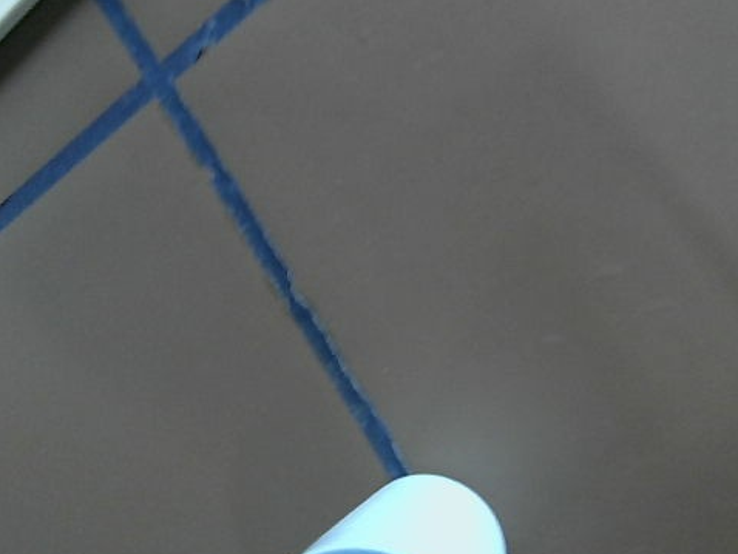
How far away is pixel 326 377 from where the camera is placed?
0.286 m

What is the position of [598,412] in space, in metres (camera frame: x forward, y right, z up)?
(0.258, 0.083, -0.049)

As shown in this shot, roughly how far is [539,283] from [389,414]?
3.05 inches

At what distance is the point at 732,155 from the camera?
0.238 m

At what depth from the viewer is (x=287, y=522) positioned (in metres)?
0.297

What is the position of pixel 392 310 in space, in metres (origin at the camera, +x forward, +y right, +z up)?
(0.276, 0.009, -0.013)

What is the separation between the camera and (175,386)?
0.306 m

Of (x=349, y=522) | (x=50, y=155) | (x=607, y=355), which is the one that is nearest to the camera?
(x=349, y=522)

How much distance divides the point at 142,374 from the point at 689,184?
23.0 centimetres

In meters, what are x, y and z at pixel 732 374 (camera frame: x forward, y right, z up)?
(0.245, 0.125, -0.033)

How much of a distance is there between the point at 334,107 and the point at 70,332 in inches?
6.13

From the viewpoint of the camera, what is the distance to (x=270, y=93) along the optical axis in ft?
0.920

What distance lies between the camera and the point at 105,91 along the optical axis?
0.300 meters

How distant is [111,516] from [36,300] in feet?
0.337

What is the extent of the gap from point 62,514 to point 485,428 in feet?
0.657

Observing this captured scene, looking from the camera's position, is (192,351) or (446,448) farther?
(192,351)

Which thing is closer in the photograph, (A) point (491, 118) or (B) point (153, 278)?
(A) point (491, 118)

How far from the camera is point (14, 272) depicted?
0.322 metres

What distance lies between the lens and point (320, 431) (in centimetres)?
28.9

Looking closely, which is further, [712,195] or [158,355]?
[158,355]

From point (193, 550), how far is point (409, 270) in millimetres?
156

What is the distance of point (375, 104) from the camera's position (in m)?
0.270

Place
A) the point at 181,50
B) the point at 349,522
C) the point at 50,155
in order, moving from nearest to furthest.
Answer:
the point at 349,522, the point at 181,50, the point at 50,155
